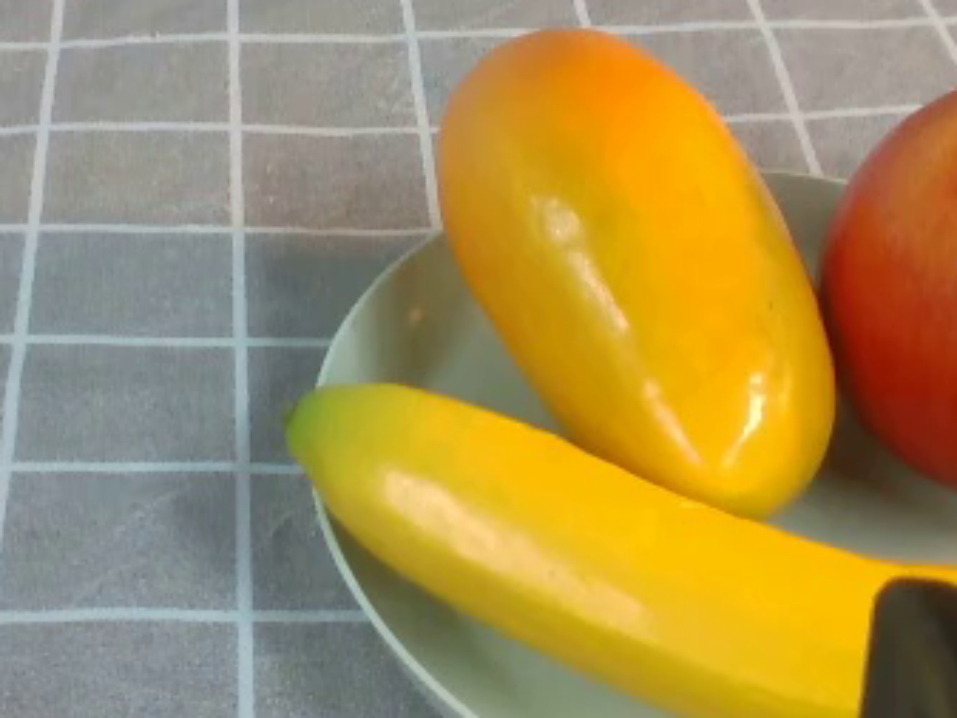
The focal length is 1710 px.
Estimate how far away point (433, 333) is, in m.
0.38
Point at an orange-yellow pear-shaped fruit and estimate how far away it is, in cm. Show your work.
Location: (620, 236)
Opposite edges: (515, 356), (769, 194)
Size in pixels = sqrt((769 - 515)**2 + (356 - 194)**2) = 301 px
True size ~ 6.0 cm
Distance from the camera = focal length * true size / size in pixels = 1710 * 6.0 / 301 = 34.1 cm
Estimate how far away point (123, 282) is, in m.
0.42
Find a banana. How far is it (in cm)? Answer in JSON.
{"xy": [714, 617], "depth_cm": 29.3}
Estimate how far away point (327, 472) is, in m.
0.32
